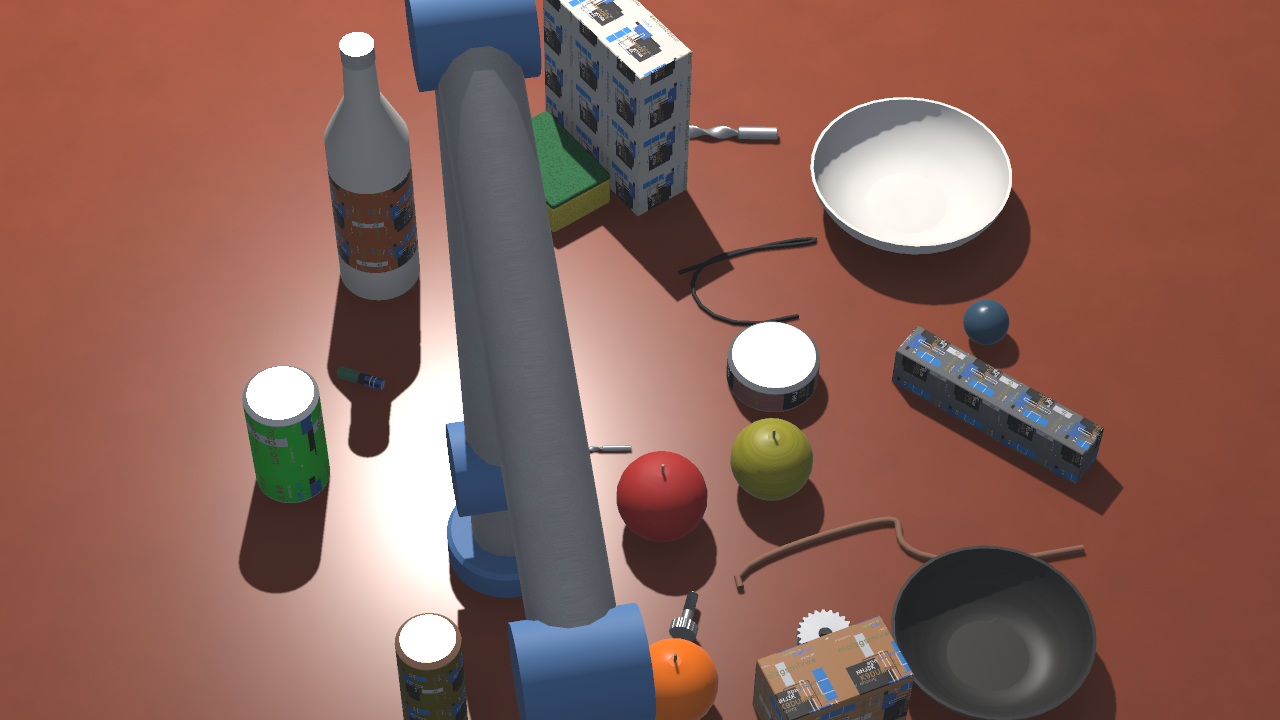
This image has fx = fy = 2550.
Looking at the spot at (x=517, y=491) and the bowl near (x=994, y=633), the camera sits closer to the spot at (x=517, y=491).
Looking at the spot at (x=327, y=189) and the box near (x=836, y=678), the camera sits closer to the box near (x=836, y=678).
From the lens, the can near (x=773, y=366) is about 7.6ft away.
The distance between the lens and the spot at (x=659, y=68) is 7.7ft.
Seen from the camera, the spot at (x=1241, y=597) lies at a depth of 7.3ft.
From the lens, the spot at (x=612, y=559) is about 7.3ft away.
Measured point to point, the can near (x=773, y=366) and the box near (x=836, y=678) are 1.2ft apart.
